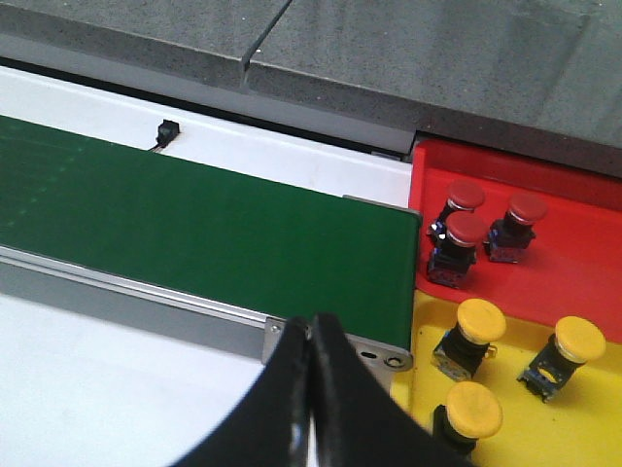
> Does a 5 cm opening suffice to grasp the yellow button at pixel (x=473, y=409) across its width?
Yes
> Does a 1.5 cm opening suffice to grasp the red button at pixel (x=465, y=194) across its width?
No
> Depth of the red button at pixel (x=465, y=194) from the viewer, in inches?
18.6 in
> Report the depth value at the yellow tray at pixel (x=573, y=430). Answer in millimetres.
395 mm
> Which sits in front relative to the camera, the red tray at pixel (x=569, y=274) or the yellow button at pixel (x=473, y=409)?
The yellow button
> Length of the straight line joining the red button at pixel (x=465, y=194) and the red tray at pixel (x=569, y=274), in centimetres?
15.6 cm
